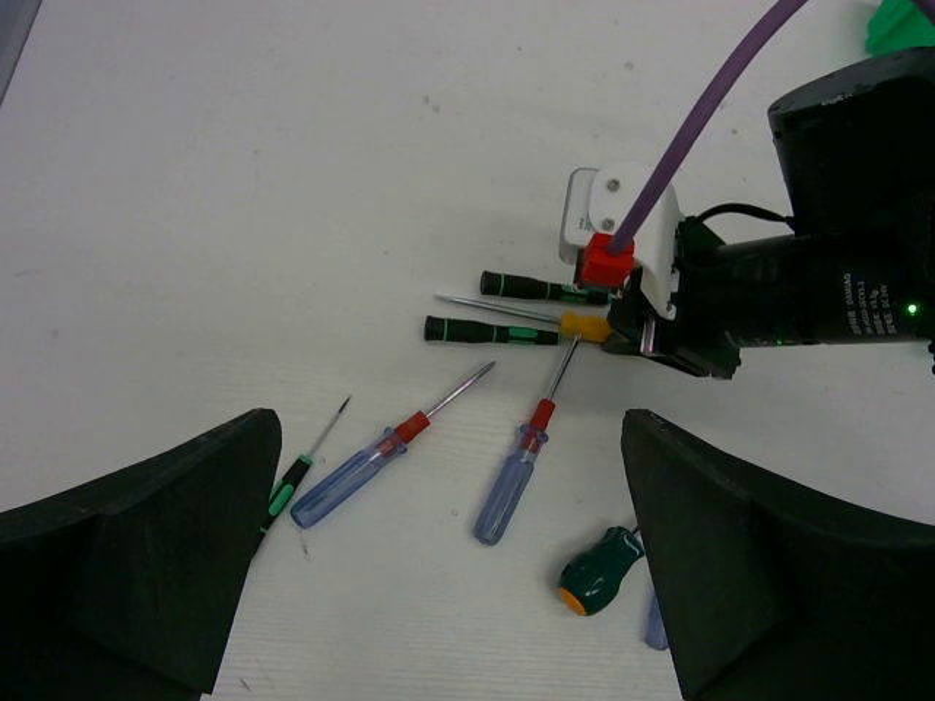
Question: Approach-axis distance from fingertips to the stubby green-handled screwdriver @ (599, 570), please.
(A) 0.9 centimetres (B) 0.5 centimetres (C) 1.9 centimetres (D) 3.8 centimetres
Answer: (D) 3.8 centimetres

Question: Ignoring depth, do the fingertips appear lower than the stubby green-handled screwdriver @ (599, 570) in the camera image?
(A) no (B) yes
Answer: (A) no

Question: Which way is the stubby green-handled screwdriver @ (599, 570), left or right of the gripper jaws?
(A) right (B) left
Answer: (A) right

